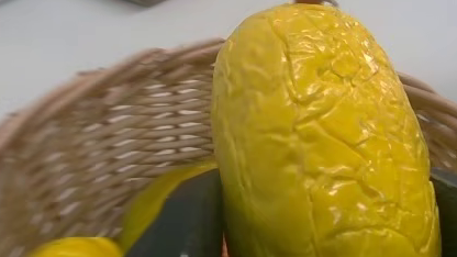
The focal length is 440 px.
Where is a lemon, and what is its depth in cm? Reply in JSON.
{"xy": [333, 236], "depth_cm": 7.1}
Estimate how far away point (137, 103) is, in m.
0.20
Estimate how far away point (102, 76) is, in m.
0.19
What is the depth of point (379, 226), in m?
0.07
